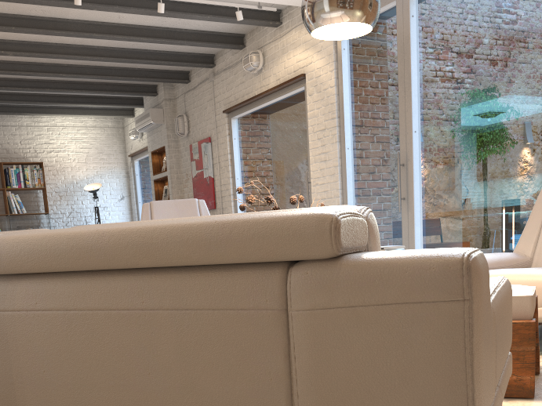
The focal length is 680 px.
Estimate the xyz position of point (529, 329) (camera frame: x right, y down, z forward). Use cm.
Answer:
(100, 48, 260)

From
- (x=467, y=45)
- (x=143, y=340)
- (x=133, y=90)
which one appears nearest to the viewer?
(x=143, y=340)

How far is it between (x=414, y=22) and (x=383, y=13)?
47cm

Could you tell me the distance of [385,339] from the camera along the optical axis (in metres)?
1.27

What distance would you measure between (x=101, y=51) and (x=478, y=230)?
17.7 ft

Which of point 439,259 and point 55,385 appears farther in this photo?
point 55,385

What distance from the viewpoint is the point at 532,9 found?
5.04m

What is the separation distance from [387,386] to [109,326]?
64cm

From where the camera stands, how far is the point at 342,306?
4.29 ft

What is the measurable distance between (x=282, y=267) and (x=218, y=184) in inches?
324

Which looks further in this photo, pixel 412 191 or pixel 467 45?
pixel 412 191

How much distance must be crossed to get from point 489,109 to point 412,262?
4.38 meters

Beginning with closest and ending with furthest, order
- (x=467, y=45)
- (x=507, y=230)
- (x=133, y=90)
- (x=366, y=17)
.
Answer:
(x=366, y=17)
(x=507, y=230)
(x=467, y=45)
(x=133, y=90)

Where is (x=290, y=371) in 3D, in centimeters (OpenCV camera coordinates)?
(4, 34, 137)

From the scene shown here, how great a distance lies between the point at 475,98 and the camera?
5.49 metres

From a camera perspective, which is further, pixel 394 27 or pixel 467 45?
pixel 394 27

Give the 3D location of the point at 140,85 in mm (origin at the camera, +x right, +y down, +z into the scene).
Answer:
(-1939, -1684, 10897)

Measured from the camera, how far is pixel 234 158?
30.2 feet

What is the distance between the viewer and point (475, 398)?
123 centimetres

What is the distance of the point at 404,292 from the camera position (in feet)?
4.15

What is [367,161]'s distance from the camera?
22.1 ft

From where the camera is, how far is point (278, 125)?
826 cm

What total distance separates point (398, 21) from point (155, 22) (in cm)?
298
